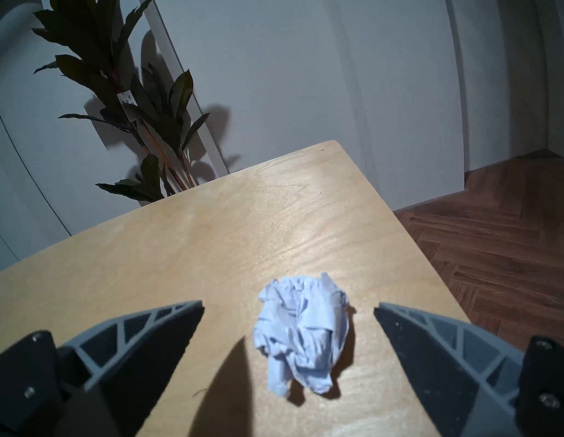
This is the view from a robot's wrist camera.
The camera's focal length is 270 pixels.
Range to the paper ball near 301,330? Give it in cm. 10.1 cm
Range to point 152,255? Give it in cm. 26.3 cm
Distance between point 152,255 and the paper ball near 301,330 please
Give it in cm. 21.4 cm
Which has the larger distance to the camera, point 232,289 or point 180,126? point 180,126
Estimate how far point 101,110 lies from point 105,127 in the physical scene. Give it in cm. 13.7 cm
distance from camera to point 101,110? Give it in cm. 114.6 cm
